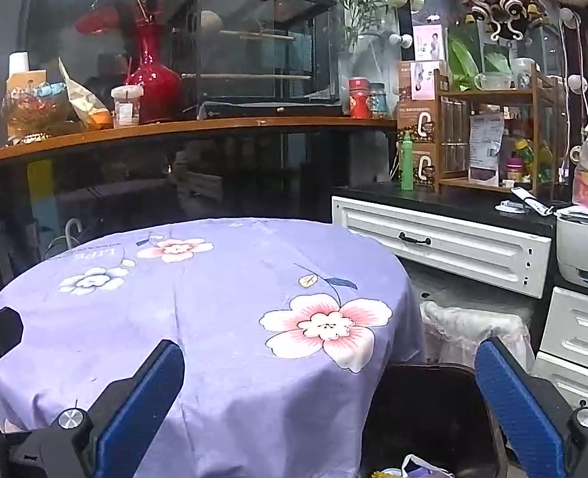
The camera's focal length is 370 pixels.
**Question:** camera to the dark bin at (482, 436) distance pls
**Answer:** approximately 43.5 cm

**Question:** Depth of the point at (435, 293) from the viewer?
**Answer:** approximately 107.6 cm

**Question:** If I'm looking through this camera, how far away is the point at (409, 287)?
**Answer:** approximately 55.5 cm

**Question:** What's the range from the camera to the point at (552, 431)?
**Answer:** approximately 5.7 cm

